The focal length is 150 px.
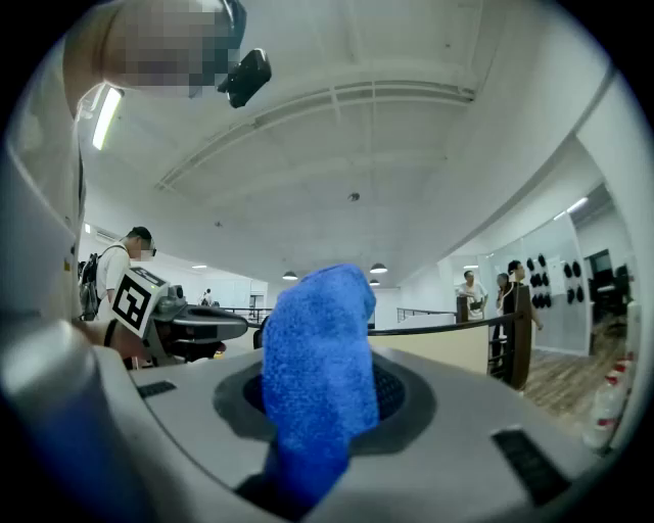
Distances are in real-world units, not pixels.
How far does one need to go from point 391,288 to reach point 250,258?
266.12 inches

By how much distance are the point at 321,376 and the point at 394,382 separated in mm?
37

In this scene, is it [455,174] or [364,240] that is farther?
[364,240]

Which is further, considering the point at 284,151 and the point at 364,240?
the point at 364,240

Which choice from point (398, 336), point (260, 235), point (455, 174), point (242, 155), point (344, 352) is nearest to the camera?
point (344, 352)

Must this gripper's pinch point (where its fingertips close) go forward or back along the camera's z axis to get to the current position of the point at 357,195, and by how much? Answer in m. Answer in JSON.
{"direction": "forward", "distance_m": 2.267}

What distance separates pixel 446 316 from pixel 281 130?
4226 mm

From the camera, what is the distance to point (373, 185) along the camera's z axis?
293.9cm

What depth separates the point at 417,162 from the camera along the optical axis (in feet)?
7.639

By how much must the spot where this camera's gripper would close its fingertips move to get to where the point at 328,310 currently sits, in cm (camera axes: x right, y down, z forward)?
(0.7, -2.7, -2.4)

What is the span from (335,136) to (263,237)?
3542 millimetres

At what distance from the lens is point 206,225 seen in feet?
10.423

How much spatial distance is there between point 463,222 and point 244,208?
176.99 inches

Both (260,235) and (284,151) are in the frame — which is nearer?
(284,151)

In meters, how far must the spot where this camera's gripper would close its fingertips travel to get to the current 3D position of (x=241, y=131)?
2.813

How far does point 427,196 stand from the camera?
9.657 ft

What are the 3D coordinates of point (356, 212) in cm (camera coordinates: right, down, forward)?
(70.6, -127.0, 372.4)

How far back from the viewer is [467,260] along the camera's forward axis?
3.391 m

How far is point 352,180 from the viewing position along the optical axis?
2.844 meters

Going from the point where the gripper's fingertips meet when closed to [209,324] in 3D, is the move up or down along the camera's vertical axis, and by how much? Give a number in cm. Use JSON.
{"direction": "down", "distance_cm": 2.3}

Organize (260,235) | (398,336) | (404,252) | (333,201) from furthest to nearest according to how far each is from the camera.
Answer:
(404,252)
(260,235)
(333,201)
(398,336)

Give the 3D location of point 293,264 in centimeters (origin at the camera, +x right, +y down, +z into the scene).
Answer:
(-142.7, 2.2, 633.7)

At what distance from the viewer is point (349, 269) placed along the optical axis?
0.108 m

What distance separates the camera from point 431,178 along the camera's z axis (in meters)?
2.594

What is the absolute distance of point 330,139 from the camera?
6.818ft

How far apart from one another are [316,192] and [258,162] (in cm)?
130.8

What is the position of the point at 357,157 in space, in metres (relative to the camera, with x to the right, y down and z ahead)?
(0.513, -1.863, 2.377)
